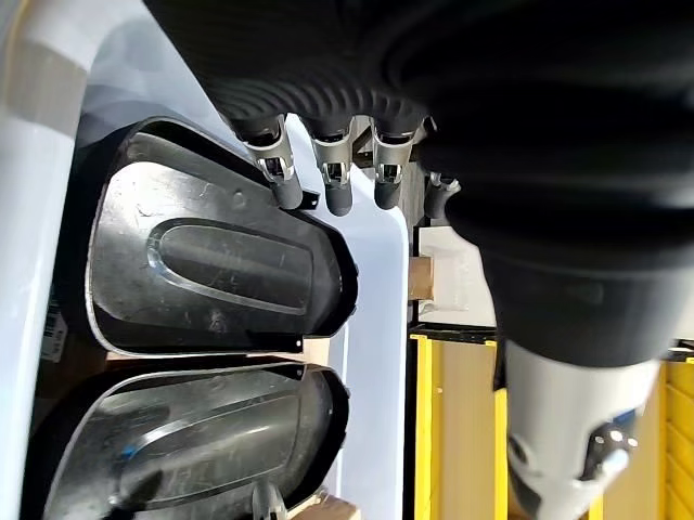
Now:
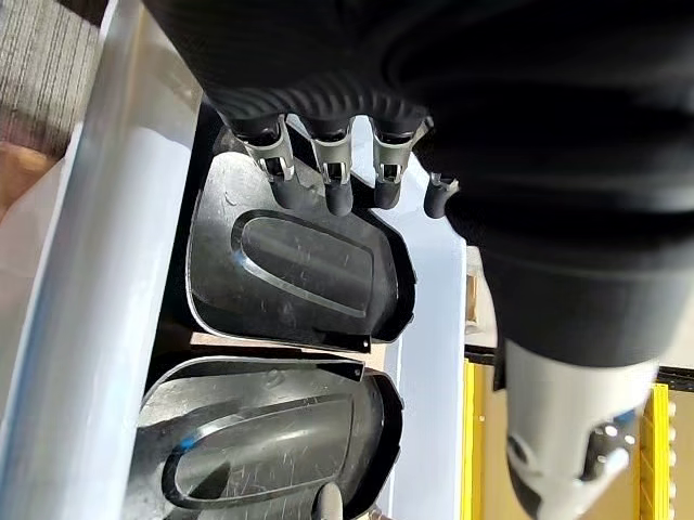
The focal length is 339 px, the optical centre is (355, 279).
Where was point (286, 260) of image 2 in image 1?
[213, 266]
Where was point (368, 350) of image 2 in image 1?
[300, 349]
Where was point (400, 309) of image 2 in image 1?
[343, 302]
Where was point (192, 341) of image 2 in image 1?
[108, 360]
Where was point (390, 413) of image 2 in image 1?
[338, 402]
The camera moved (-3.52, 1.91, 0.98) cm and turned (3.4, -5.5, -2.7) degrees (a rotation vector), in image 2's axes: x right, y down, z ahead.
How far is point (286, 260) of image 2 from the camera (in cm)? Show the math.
In image 1: (213, 266)
Lens distortion: small
With the camera's turn undone = (213, 266) rotated by (-3.4, 5.5, 2.7) degrees = (250, 281)
Shift in x = 250 - 286 = -36 px
Pixels from centre = 250 - 355 = -105 px
Depth = (focal length * move right - pixels from centre * move ahead) / shift = (339 * (-3.52) - (-105) * 0.98) / (-36) = (-1193.28 - (-102.9)) / (-36) = -1090.38 / (-36) = 30.3 cm
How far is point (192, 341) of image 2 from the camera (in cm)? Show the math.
In image 1: (108, 360)
Lens distortion: small
With the camera's turn undone = (108, 360) rotated by (-3.4, 5.5, 2.7) degrees = (148, 365)
Shift in x = 148 - 192 = -44 px
Pixels from centre = 148 - 355 = -207 px
Depth = (focal length * move right - pixels from centre * move ahead) / shift = (339 * (-3.52) - (-207) * 0.98) / (-44) = (-1193.28 - (-202.86)) / (-44) = -990.42 / (-44) = 22.5 cm
